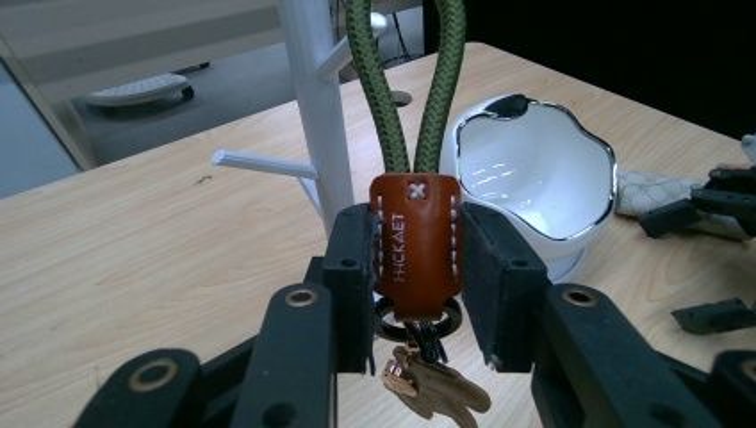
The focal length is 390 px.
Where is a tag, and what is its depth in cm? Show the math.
Pixel: (412, 198)
Opposite edges: (416, 173), (416, 320)
Size in the image = 320 - 173 = 147 px
Real size ~ 3.6 cm
Depth = focal length * real size / size in the image = 390 * 3.6 / 147 = 9.6 cm
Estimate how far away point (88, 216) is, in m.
0.38
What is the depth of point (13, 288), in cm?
31.7
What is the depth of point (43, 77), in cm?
112.9
